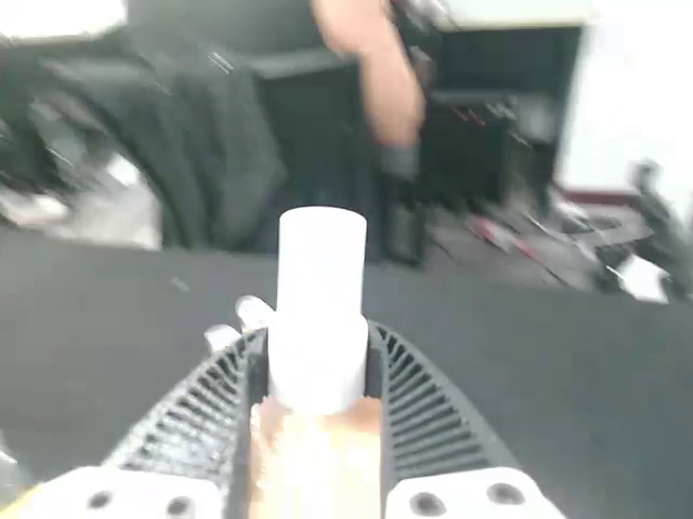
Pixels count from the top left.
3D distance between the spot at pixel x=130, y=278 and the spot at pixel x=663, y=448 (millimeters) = 530
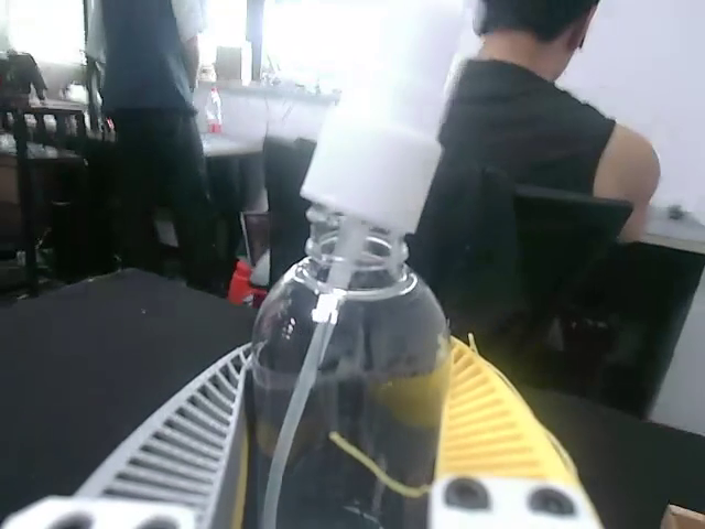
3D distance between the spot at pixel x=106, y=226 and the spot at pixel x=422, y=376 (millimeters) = 2140
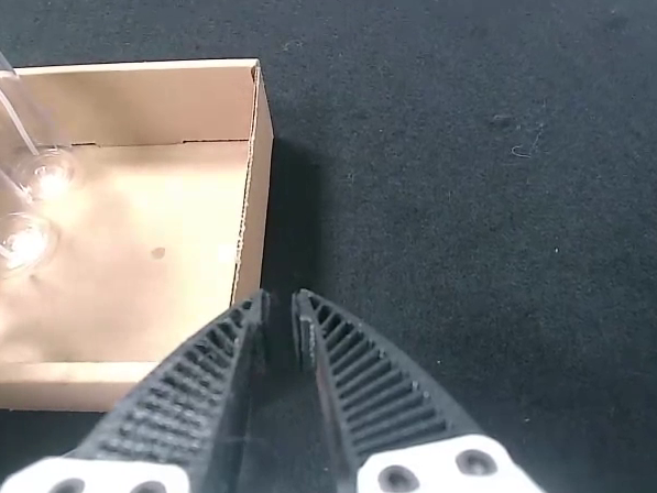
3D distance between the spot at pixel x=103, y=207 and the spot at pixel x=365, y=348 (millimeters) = 191
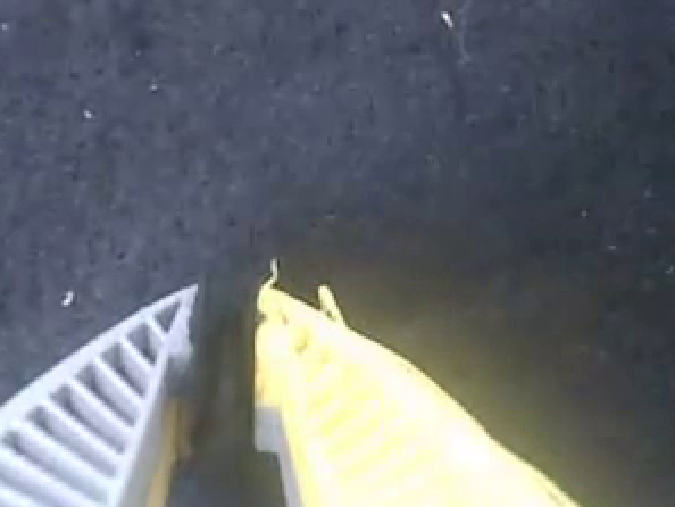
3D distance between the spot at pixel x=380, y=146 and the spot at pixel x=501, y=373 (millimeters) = 33
